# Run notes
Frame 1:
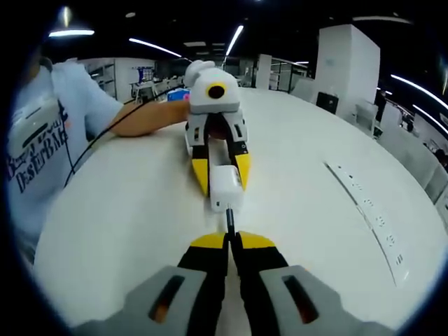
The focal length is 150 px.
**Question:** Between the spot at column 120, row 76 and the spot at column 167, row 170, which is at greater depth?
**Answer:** The spot at column 120, row 76.

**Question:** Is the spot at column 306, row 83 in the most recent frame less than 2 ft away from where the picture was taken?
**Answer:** No.

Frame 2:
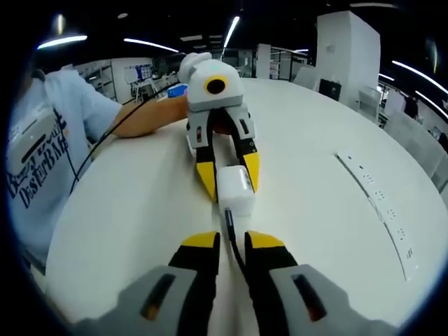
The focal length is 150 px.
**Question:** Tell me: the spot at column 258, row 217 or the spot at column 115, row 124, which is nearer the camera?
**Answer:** The spot at column 258, row 217.

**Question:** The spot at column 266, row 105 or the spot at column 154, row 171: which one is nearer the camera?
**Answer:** The spot at column 154, row 171.

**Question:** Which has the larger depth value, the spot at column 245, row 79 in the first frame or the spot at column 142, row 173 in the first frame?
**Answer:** The spot at column 245, row 79 in the first frame.

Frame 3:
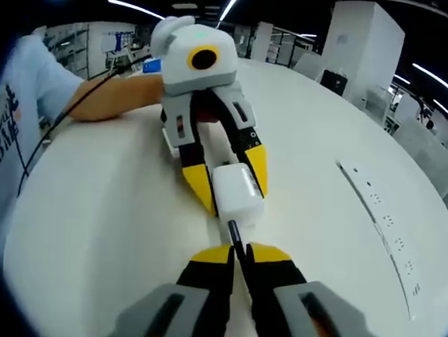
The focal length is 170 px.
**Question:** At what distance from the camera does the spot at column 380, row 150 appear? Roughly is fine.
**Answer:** Roughly 1 ft.

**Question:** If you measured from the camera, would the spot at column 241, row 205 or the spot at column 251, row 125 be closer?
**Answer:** The spot at column 241, row 205.

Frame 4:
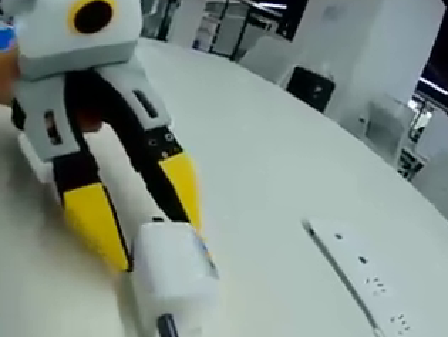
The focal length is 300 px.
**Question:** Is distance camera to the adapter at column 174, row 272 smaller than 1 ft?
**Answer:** Yes.

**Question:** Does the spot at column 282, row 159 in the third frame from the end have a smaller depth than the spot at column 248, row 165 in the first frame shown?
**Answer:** No.

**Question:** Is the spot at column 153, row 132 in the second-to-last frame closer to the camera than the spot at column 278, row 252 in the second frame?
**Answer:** No.

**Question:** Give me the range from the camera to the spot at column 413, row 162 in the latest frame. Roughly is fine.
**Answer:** Roughly 7 ft.

